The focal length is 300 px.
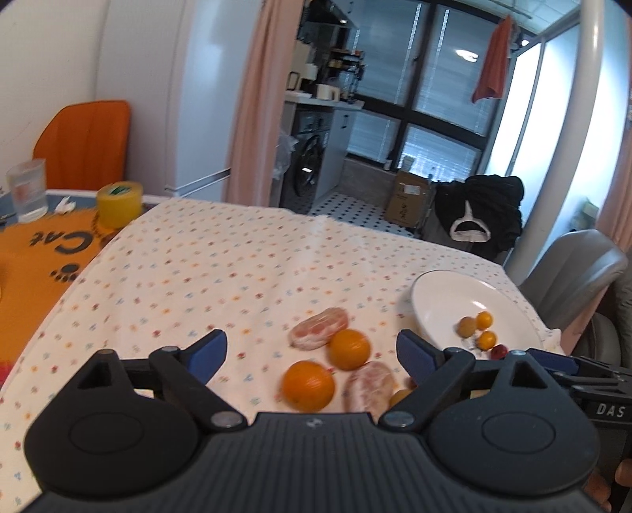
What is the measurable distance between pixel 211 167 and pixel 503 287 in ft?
3.34

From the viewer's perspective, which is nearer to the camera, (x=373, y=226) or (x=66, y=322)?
(x=66, y=322)

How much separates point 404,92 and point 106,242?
276.0 cm

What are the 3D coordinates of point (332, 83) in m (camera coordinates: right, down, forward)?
(0.182, -1.702, 2.391)

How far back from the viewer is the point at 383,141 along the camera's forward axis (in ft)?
8.59

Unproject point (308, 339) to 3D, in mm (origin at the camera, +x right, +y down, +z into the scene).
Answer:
(-5, 72, 275)

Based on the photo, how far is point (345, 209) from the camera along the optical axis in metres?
2.52

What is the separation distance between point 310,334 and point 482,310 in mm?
265

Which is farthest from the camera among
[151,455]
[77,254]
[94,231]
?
[94,231]

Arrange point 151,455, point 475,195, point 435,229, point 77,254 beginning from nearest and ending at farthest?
point 151,455, point 77,254, point 475,195, point 435,229

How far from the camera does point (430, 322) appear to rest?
0.33 m

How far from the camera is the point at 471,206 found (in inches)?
43.31

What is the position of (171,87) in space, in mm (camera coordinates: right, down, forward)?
(-433, -539, 700)

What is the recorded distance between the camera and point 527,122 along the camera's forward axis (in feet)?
4.47

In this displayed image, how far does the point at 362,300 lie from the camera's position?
35.3 centimetres

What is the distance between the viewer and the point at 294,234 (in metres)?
0.46

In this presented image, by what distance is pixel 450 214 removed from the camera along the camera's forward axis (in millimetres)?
1136

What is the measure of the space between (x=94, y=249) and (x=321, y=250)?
339 millimetres

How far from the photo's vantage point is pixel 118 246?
0.32m

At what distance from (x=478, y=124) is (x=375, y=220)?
1357 mm

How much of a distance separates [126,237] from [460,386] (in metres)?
0.40

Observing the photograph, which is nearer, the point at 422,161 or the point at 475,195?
the point at 475,195

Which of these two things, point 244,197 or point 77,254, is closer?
point 77,254
